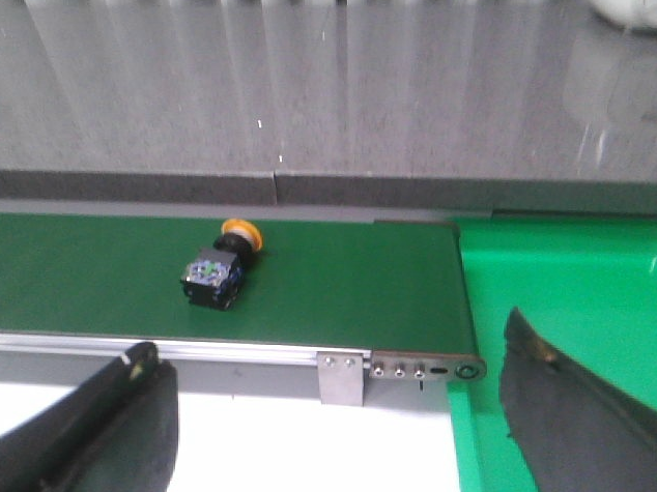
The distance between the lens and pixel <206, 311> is 406mm.
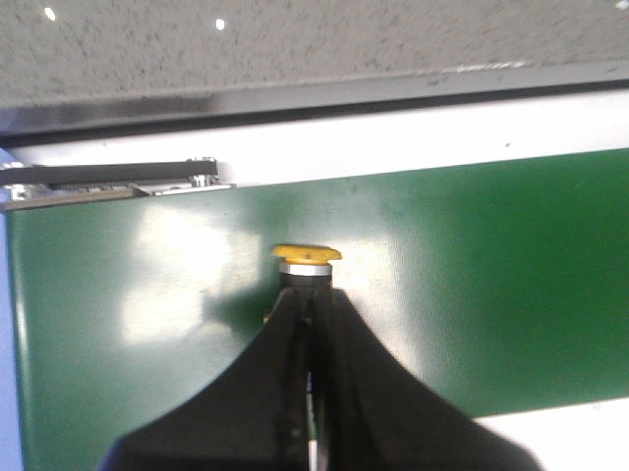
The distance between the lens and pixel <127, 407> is 265mm.
